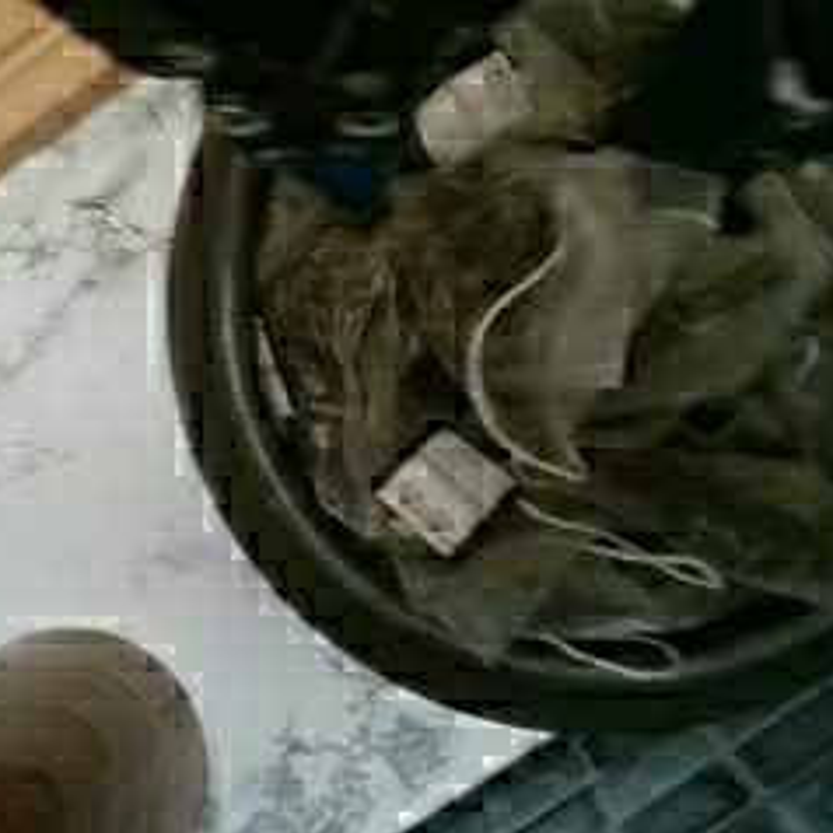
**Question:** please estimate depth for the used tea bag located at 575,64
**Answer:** 0.183 metres

